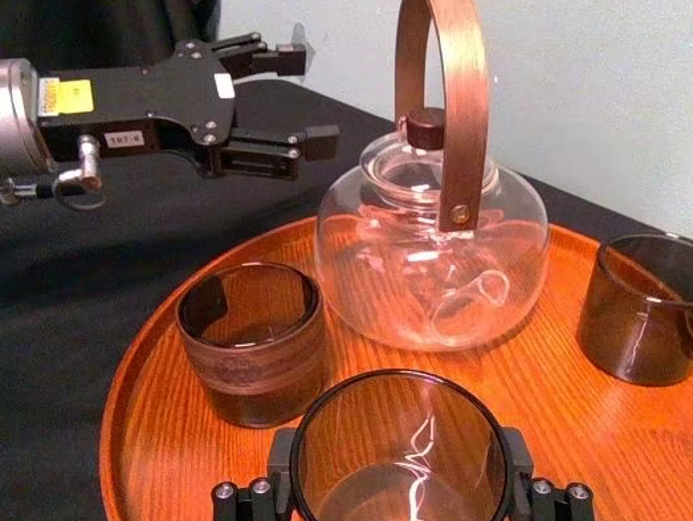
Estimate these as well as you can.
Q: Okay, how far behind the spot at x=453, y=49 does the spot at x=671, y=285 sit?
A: 2.6 in.
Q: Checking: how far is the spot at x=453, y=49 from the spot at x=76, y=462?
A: 10.4 in.
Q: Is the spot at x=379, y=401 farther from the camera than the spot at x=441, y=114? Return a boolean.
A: False
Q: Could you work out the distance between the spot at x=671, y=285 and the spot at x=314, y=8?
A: 22.5 in.
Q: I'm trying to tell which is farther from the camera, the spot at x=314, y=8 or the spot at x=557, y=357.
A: The spot at x=314, y=8.
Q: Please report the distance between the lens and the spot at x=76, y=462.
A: 10.3 in.
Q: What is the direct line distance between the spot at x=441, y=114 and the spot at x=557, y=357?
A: 5.9 in.
